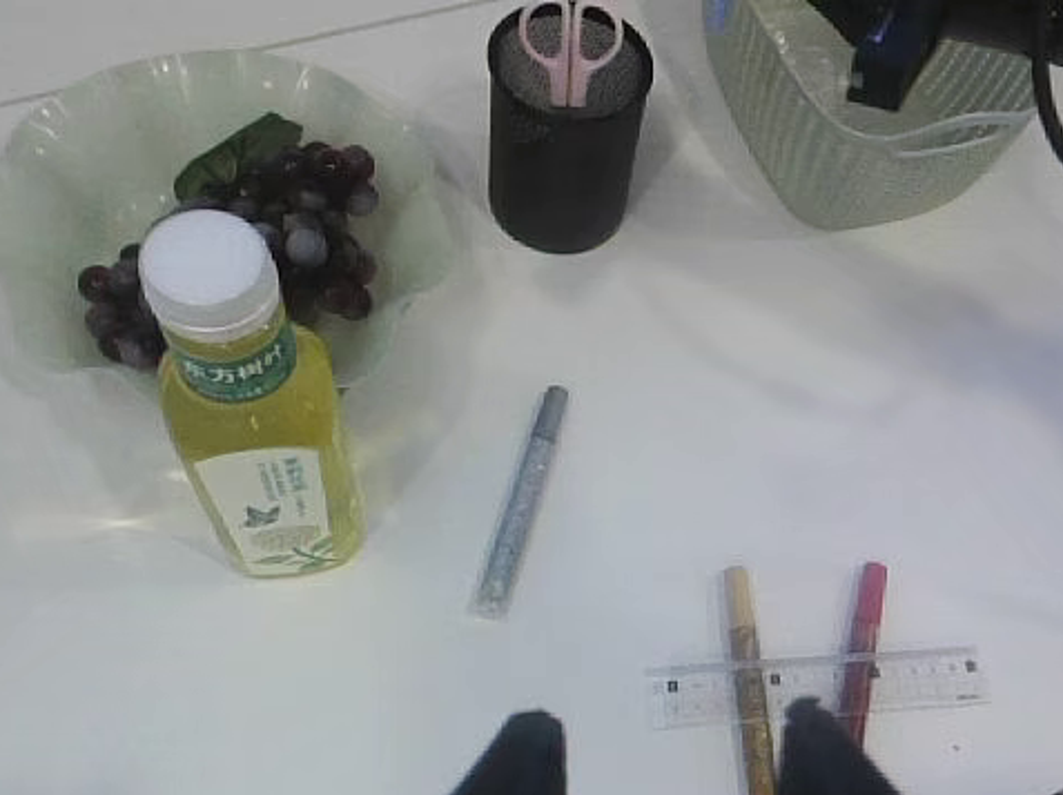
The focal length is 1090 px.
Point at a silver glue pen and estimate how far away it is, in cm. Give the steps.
Location: (522, 502)
Edges: (486, 617), (561, 386)
Apparent size = √((561 − 486)² + (617 − 386)²) = 243 px
Physical size ≈ 12.9 cm
Depth = focal length × physical size ÷ apparent size = 1090 × 12.9 ÷ 243 = 57.9 cm
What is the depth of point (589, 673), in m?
0.519
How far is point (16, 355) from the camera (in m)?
0.543
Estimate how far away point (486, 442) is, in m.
0.564
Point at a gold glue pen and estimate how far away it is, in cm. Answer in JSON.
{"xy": [740, 626], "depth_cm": 53.1}
